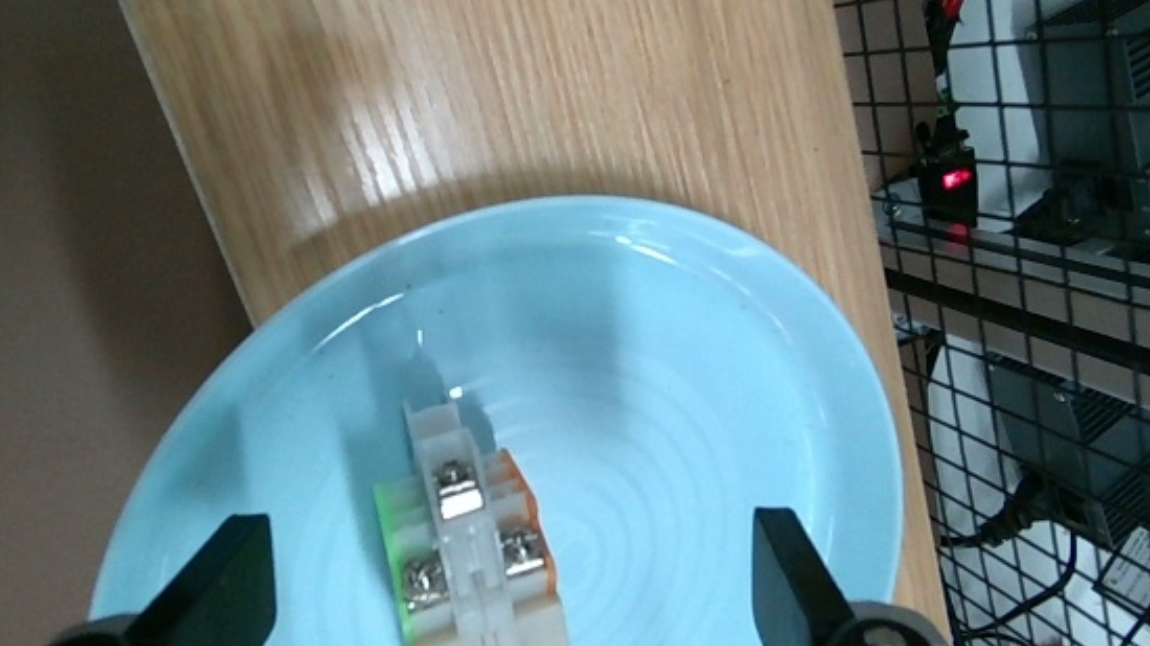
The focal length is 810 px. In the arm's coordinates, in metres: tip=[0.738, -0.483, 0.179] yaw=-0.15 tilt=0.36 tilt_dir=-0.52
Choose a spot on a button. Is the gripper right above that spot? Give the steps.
Button: pixel (469, 548)
Going straight down, the gripper lands at: (518, 528)
Error right in the image ≈ -0.011 m
Error up in the image ≈ 0.001 m
Image right, in the arm's axes = (cos(yaw), sin(yaw)) = (cos(-0.15), sin(-0.15)) = (0.989, -0.149)
Image up, in the arm's axes = (-sin(yaw), cos(yaw)) = (0.149, 0.989)
Move = error right · image right + error up · image up = -0.011 · (0.989, -0.149) + 0.001 · (0.149, 0.989) = (-0.011, 0.003) m
Goal = tip + move = (0.738, -0.483) + (-0.011, 0.003) = (0.727, -0.480) m
Distance to move = √((-0.011)² + 0.003²) = 0.011 m
Lined up (within 0.02 m)? 0.011 < 0.02, so yes
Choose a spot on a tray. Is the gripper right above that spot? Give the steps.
Tray: pixel (688, 402)
Going straight down, the gripper lands at: (518, 528)
Error right in the image ≈ 0.053 m
Error up in the image ≈ 0.007 m
Image right, in the arm's axes = (cos(yaw), sin(yaw)) = (cos(-0.15), sin(-0.15)) = (0.989, -0.149)
Image up, in the arm's axes = (-sin(yaw), cos(yaw)) = (0.149, 0.989)
Move = error right · image right + error up · image up = 0.053 · (0.989, -0.149) + 0.007 · (0.149, 0.989) = (0.053, -0.001) m
Goal = tip + move = (0.738, -0.483) + (0.053, -0.001) = (0.791, -0.484) m
Distance to move = √(0.053² + (-0.001)²) = 0.053 m
Lined up (within 0.02 m)? 0.053 ≥ 0.02, so no
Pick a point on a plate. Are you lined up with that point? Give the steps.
Plate: pixel (730, 379)
Going straight down, the gripper lands at: (518, 528)
Error right in the image ≈ 0.063 m
Error up in the image ≈ 0.013 m
Image right, in the arm's axes = (cos(yaw), sin(yaw)) = (cos(-0.15), sin(-0.15)) = (0.989, -0.149)
Image up, in the arm's axes = (-sin(yaw), cos(yaw)) = (0.149, 0.989)
Move = error right · image right + error up · image up = 0.063 · (0.989, -0.149) + 0.013 · (0.149, 0.989) = (0.064, 0.003) m
Goal = tip + move = (0.738, -0.483) + (0.064, 0.003) = (0.802, -0.480) m
Distance to move = √(0.064² + 0.003²) = 0.064 m
Lined up (within 0.02 m)? 0.064 ≥ 0.02, so no
